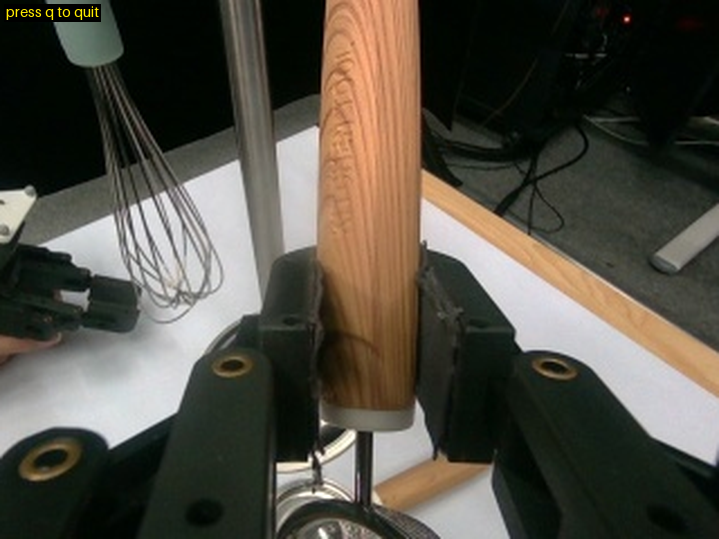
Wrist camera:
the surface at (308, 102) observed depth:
5.8 feet
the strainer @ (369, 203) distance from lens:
0.3 feet
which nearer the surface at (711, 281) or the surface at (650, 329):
the surface at (650, 329)
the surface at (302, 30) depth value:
5.2 feet
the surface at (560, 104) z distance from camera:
5.5 feet
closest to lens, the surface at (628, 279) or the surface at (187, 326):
the surface at (187, 326)
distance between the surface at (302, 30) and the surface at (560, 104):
2.9 feet
